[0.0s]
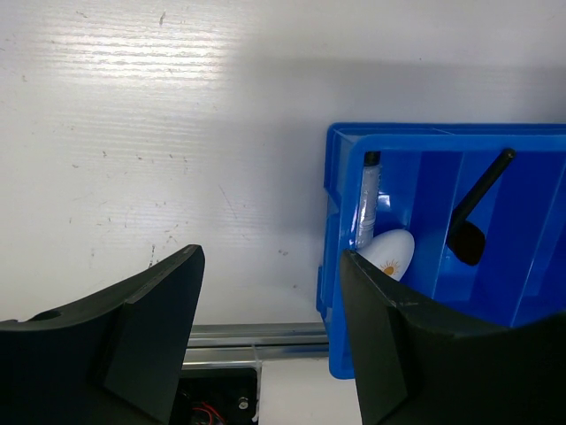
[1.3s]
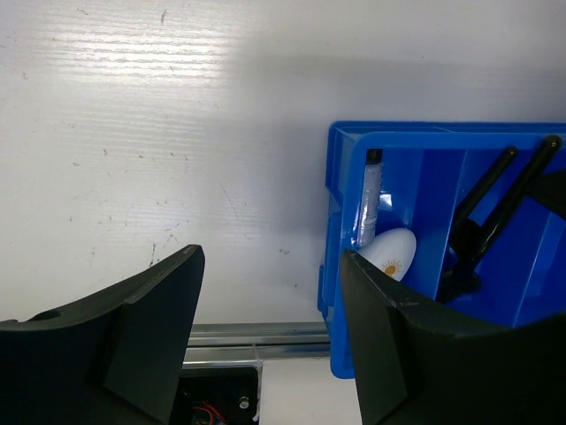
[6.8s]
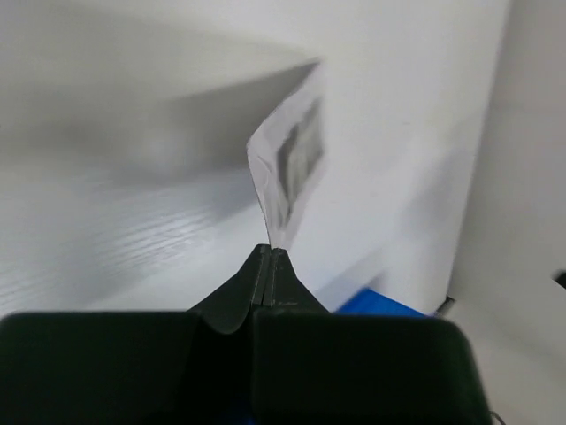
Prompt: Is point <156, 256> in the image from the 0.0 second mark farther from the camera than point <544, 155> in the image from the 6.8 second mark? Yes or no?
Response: No.

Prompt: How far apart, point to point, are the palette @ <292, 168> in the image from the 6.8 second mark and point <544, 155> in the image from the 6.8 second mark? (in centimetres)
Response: ~57.1 cm.

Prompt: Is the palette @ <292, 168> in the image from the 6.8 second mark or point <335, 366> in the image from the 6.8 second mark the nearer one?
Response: Point <335, 366> in the image from the 6.8 second mark.

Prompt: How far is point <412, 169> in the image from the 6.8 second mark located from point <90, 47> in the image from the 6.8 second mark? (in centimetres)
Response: ~35.7 cm.

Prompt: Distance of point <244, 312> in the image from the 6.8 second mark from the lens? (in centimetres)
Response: ~7.9 cm.

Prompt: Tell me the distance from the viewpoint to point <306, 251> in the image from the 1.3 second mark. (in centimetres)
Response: ~32.9 cm.

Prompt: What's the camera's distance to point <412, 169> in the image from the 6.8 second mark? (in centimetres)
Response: ~41.2 cm.

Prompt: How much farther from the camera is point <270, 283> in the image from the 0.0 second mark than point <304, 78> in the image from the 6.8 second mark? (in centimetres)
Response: 10.0 cm.

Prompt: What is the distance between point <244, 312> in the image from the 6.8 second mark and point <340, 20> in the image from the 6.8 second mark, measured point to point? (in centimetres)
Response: ~24.0 cm.

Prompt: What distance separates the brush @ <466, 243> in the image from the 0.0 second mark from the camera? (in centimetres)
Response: ~29.5 cm.

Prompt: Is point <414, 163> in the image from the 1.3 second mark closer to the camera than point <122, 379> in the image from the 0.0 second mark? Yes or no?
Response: No.

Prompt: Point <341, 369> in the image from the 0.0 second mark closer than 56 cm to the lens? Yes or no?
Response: Yes.

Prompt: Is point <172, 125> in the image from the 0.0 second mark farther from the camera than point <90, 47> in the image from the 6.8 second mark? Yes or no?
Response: Yes.

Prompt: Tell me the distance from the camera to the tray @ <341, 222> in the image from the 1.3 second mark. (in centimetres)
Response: ~23.0 cm.

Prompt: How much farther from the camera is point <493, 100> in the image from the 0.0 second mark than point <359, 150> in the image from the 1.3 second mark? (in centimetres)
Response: 8.5 cm.

